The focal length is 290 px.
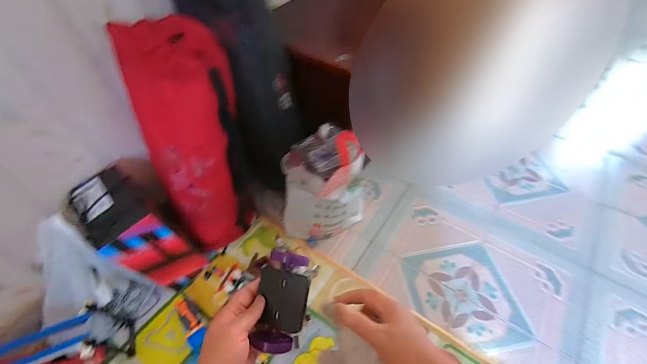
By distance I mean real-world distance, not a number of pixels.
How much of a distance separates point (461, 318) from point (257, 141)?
0.752m

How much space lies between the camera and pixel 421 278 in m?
0.891

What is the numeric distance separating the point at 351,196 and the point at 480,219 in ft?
1.724

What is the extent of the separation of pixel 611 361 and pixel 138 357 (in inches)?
47.46

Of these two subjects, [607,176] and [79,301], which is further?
[607,176]

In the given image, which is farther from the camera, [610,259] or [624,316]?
[610,259]

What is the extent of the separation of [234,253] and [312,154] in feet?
1.343

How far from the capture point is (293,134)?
89.3cm

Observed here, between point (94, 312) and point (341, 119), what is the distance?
0.784 meters

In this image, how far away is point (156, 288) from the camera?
862mm

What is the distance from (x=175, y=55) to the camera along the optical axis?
21.70 inches

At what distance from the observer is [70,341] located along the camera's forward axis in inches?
27.70

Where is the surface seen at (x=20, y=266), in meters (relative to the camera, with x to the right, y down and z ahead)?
(-0.709, 0.197, 0.689)

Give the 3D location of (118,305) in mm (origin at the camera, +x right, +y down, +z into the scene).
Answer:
(-512, 308, 734)

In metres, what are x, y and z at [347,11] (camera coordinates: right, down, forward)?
(0.107, -0.744, 1.284)

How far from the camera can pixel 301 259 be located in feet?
1.267

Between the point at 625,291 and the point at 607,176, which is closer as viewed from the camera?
the point at 625,291

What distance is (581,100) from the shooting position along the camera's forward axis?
1.858 m

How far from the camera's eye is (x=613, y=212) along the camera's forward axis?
39.54 inches

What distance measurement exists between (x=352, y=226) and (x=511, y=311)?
20.15 inches

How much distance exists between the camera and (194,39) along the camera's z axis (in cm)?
57.6

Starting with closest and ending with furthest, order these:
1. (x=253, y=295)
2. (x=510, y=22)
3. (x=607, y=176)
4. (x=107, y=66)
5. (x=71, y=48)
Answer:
(x=253, y=295), (x=71, y=48), (x=107, y=66), (x=607, y=176), (x=510, y=22)

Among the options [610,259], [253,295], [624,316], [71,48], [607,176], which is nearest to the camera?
[253,295]
